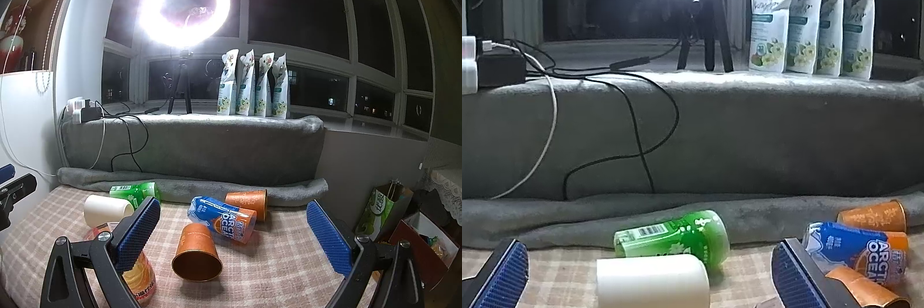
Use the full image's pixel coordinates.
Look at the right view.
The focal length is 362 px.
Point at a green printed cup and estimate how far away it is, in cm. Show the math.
Pixel: (675, 241)
Opposite edges: (628, 228), (729, 243)
Span in the image = √((729 − 628)² + (243 − 228)²) = 102 px
Physical span ≈ 10.9 cm
Distance from the camera = focal length × physical span ÷ span in the image = 362 × 10.9 ÷ 102 = 38.7 cm
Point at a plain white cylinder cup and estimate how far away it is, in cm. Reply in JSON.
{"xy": [653, 295], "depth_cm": 28.0}
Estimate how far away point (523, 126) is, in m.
0.434
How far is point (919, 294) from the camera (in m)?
0.305
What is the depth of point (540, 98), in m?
0.425
